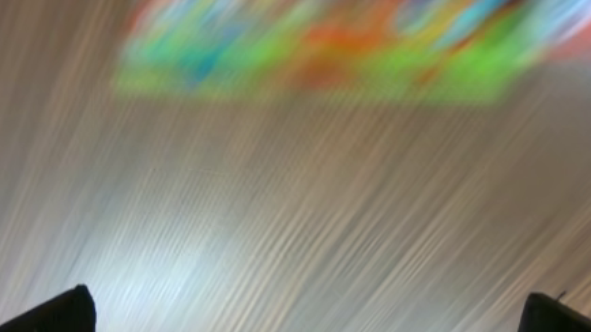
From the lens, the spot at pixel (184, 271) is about 21 centimetres away.
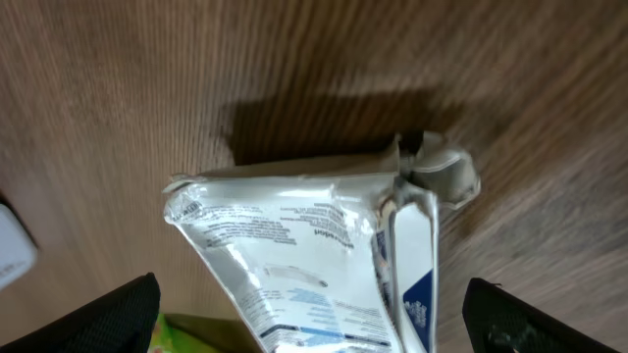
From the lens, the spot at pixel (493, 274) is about 11 centimetres away.
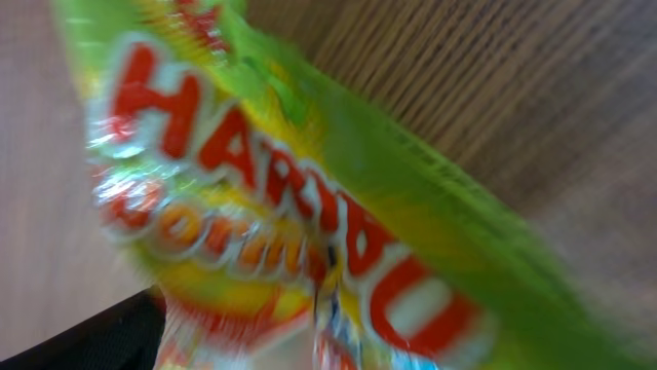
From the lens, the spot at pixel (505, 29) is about 8 centimetres away.
